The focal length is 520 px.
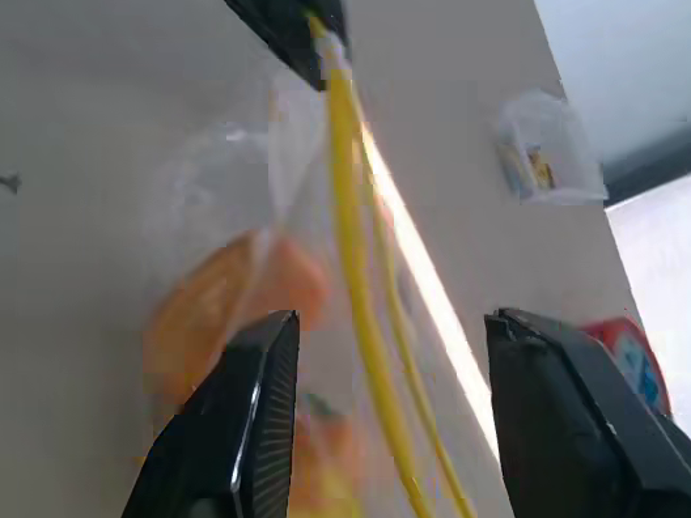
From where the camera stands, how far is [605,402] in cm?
6.3

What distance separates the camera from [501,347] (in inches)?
3.38

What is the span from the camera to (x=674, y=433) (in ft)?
0.198

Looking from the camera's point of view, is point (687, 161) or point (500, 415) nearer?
point (500, 415)

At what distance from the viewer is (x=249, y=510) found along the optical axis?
0.199ft

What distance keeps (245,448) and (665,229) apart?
97.1cm

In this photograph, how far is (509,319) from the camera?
0.288ft

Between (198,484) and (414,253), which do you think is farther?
(414,253)

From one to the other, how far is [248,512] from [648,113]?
1.020m

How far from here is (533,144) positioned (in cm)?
49.0

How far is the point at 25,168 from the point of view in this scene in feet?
0.671

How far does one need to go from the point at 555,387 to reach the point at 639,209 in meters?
0.957

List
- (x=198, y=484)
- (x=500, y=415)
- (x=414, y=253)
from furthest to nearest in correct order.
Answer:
(x=414, y=253) > (x=500, y=415) > (x=198, y=484)

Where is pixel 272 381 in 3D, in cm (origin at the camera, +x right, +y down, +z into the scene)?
(-1.0, 1.8, 7.4)

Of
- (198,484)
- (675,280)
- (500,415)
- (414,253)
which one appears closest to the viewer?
(198,484)

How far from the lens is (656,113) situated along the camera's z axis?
34.54 inches

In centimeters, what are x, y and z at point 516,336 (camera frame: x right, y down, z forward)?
(2.7, 1.2, 8.2)

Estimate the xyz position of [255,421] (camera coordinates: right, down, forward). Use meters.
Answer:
(-0.011, 0.021, 0.066)

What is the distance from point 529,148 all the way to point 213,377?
47.2 centimetres

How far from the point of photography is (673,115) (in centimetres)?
86.3

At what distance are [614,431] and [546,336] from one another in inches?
0.74
